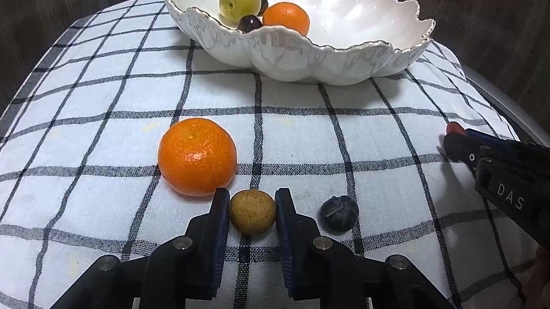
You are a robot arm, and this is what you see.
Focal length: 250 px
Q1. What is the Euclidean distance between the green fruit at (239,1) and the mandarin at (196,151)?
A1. About 20.1 centimetres

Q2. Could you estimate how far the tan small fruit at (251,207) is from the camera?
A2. About 10.9 centimetres

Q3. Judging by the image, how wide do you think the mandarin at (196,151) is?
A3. About 4.3 centimetres

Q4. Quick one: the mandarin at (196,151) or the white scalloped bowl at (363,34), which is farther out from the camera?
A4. The white scalloped bowl

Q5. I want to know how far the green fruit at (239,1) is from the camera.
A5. About 25.4 centimetres

